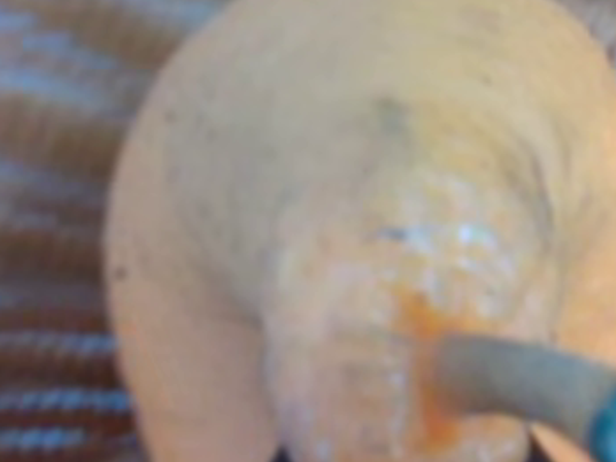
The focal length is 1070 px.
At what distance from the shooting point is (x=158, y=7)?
18.4 cm

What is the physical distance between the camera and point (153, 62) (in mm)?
188

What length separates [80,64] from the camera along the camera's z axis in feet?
0.582

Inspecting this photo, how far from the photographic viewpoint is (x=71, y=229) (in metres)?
0.193

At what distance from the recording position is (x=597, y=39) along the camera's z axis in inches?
8.52

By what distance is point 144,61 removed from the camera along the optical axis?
18.7 cm

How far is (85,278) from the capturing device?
20.1cm

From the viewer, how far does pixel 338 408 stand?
98 mm

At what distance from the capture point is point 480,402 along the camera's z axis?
9.6cm
